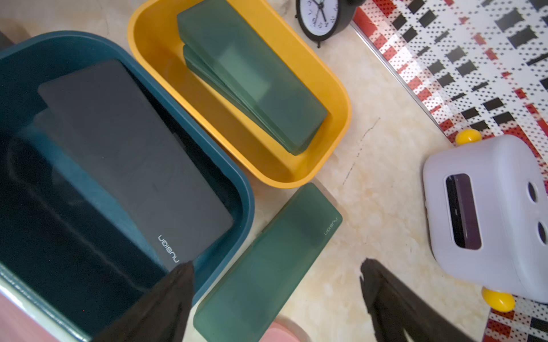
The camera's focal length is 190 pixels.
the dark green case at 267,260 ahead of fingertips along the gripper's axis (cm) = 9.6
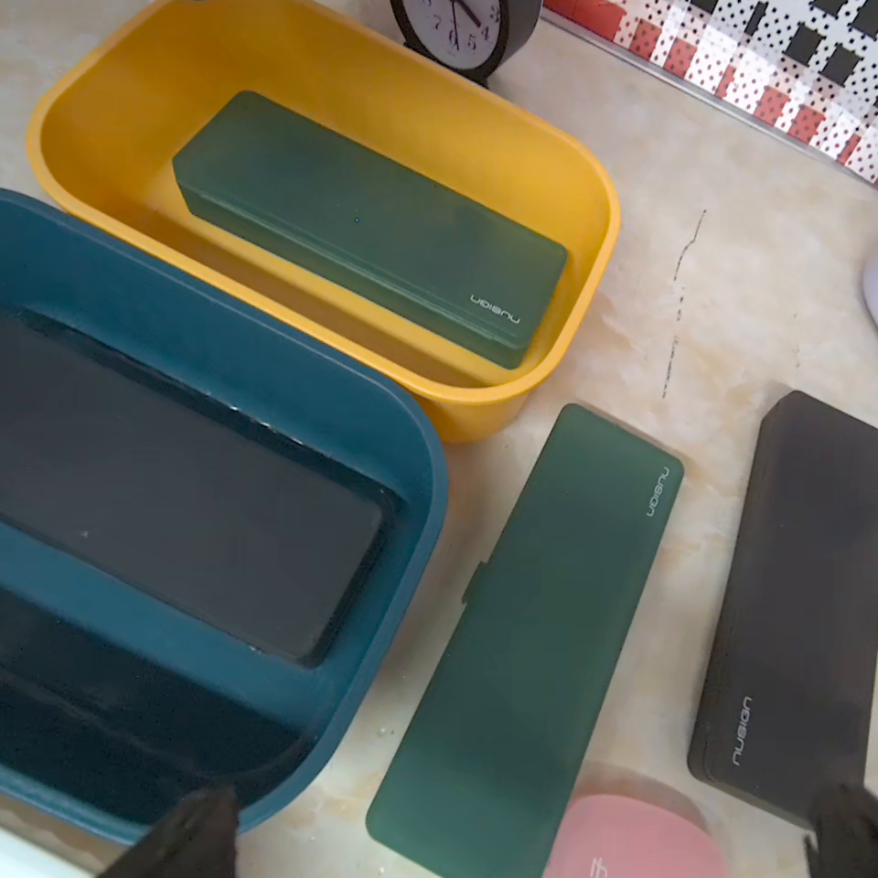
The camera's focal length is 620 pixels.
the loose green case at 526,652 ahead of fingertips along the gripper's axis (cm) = 14.3
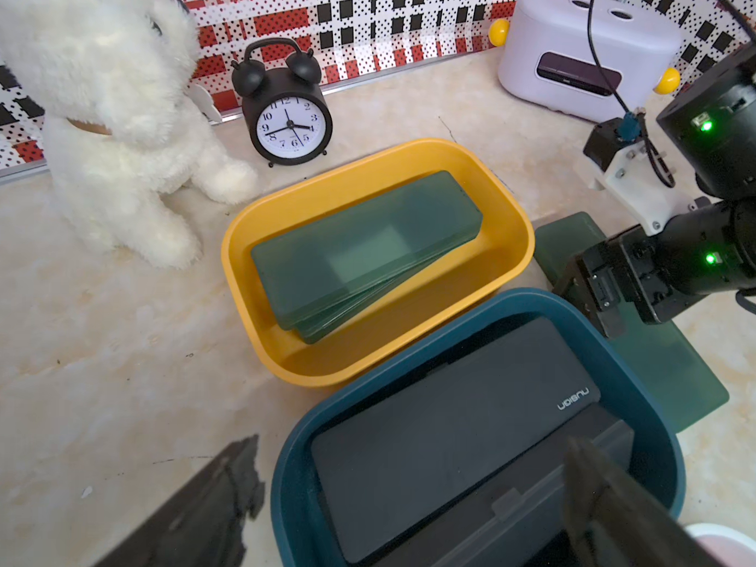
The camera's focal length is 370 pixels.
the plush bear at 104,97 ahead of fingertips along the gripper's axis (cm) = 17.6
